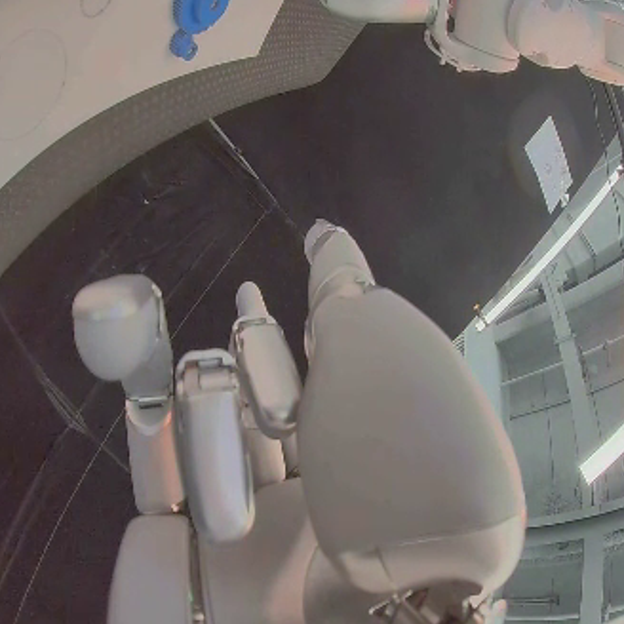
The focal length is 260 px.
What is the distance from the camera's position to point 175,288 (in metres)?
0.713

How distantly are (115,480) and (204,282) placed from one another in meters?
0.525

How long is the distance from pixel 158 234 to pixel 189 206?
5.09 inches

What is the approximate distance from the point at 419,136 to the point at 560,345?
6.968ft

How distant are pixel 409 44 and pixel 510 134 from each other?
0.491 m

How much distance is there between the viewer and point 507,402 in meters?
2.024

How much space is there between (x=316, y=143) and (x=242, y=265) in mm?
450

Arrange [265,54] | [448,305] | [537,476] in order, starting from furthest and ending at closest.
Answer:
[537,476] > [448,305] > [265,54]

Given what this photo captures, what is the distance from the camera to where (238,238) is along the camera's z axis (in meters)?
0.855

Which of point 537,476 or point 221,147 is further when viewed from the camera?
point 537,476

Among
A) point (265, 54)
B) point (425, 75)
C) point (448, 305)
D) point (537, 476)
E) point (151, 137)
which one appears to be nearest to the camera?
point (151, 137)

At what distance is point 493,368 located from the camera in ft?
6.610

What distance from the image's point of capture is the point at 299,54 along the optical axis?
15.70 inches

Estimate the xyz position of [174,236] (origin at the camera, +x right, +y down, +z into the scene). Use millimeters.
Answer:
(-432, -189, 731)

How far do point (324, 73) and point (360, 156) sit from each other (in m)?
0.339

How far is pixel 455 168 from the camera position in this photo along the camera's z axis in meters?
0.842

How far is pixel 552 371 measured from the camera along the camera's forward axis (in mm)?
1810

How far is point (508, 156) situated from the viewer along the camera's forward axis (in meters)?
0.781

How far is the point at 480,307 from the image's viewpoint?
1.031 meters

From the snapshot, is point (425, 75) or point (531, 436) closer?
point (425, 75)

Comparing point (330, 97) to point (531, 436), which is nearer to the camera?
point (330, 97)

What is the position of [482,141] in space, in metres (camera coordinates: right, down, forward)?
(0.653, -0.543, 0.783)

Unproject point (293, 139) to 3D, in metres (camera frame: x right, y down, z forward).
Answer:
(-0.073, -0.516, 0.883)
